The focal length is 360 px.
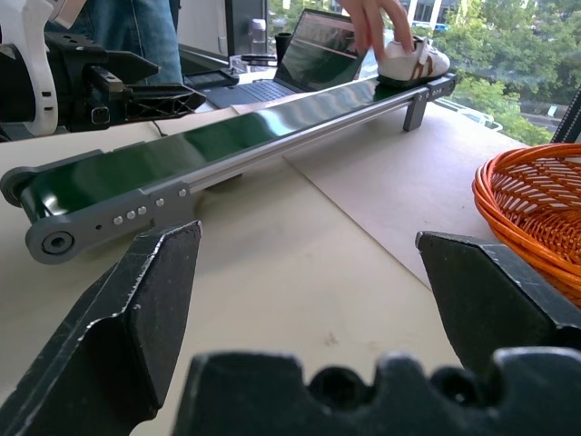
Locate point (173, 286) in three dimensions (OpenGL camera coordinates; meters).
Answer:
(-0.025, -0.015, -0.078)

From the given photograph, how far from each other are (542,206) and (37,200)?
482 mm

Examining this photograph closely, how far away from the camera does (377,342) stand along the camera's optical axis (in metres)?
0.255

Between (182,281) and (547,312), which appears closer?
(547,312)

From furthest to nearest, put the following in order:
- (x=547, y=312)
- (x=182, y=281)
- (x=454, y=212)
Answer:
(x=454, y=212)
(x=182, y=281)
(x=547, y=312)

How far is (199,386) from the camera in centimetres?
4.7

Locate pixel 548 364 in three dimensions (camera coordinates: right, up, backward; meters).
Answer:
(0.037, -0.021, -0.051)

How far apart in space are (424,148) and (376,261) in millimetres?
273

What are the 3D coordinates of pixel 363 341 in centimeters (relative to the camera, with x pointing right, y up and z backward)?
(5.4, -8.8, -25.6)

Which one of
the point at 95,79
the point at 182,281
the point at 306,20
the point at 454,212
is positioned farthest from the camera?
the point at 306,20

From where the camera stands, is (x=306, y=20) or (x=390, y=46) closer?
(x=390, y=46)

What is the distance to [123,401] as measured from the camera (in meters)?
0.062

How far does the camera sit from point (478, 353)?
0.248ft

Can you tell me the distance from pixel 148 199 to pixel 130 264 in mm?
219

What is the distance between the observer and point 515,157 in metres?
0.388

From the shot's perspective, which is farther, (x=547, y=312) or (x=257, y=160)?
(x=257, y=160)

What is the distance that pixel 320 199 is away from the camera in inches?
15.90

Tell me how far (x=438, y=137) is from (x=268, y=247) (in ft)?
1.231

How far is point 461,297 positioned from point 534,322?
2.1cm

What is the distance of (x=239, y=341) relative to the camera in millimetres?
253

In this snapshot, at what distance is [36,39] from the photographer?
0.710ft

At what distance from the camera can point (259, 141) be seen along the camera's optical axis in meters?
0.347

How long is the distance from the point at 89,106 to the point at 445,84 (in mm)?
516
